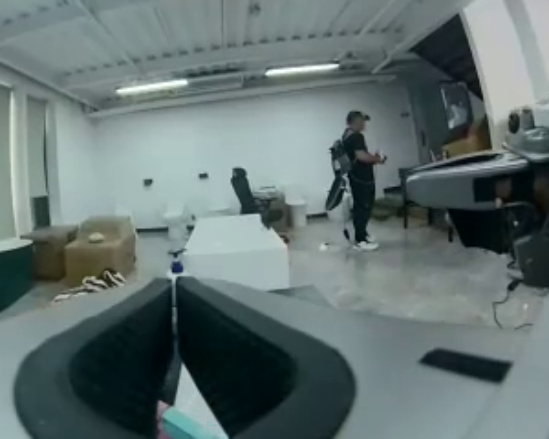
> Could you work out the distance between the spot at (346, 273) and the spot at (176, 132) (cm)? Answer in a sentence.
The direct distance between the spot at (346, 273) and the spot at (176, 132) works out to 329 centimeters.
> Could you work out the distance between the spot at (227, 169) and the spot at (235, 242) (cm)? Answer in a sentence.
The direct distance between the spot at (227, 169) and the spot at (235, 242) works out to 261 centimeters.
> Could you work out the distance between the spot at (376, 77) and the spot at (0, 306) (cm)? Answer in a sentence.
The direct distance between the spot at (376, 77) and the spot at (0, 306) works out to 633 centimeters.
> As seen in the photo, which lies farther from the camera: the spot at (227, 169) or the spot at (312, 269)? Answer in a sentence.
In terms of distance to the camera, between the spot at (227, 169) and the spot at (312, 269) the larger belongs to the spot at (227, 169).
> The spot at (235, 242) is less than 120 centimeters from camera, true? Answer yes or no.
no
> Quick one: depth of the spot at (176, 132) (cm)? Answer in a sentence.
The spot at (176, 132) has a depth from the camera of 428 centimeters.
